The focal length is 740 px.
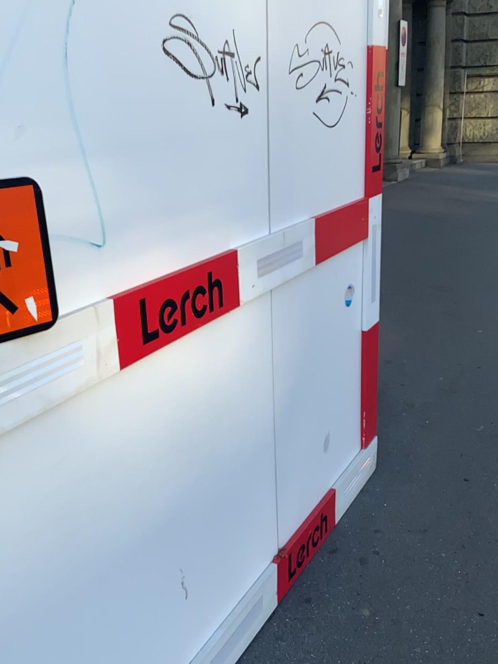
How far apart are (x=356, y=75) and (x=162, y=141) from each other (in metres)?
1.16

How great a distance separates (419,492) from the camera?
9.42 ft

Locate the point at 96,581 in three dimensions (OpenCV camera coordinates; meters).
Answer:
(-0.31, 0.51, 1.48)

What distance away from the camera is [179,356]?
1685 millimetres

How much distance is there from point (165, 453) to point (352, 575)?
3.33 feet

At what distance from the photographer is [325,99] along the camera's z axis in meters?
2.21

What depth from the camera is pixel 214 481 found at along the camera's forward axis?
190cm

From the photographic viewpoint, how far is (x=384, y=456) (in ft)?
10.4

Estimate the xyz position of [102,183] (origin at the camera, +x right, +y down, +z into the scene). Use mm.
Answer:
(-270, -275, 1364)

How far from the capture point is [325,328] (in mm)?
2448

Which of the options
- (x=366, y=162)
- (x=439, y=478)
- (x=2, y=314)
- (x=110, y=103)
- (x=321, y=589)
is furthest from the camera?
(x=439, y=478)

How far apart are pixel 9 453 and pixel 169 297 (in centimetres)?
52

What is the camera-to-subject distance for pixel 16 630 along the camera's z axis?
1.28 metres

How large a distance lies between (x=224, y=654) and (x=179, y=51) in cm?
153

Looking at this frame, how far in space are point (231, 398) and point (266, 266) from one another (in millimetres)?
375

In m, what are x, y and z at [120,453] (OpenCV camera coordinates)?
(-0.27, 0.25, 1.52)

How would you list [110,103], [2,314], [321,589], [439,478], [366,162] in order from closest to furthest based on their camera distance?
[2,314] → [110,103] → [321,589] → [366,162] → [439,478]

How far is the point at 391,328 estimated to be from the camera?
15.5 feet

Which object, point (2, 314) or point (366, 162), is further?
point (366, 162)

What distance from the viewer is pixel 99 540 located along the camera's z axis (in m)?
1.48

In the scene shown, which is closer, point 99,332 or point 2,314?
point 2,314

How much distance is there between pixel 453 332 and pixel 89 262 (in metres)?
3.68
